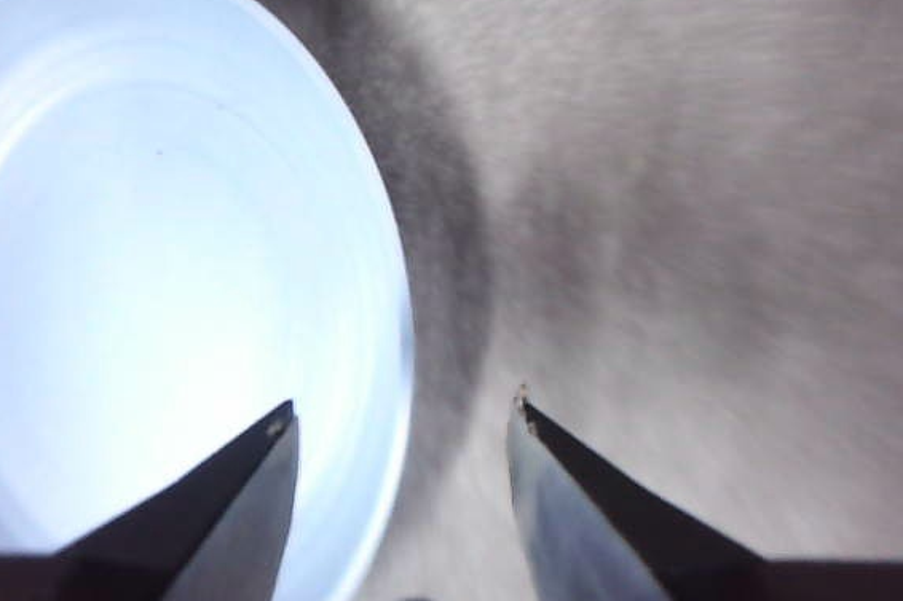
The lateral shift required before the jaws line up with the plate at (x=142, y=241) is 8.0 cm left.
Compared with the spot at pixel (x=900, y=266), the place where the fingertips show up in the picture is lower.
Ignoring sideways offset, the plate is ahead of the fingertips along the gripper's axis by 10.2 cm.
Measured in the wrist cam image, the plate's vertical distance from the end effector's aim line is 0.5 cm up.
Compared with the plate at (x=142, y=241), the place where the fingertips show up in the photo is lower.
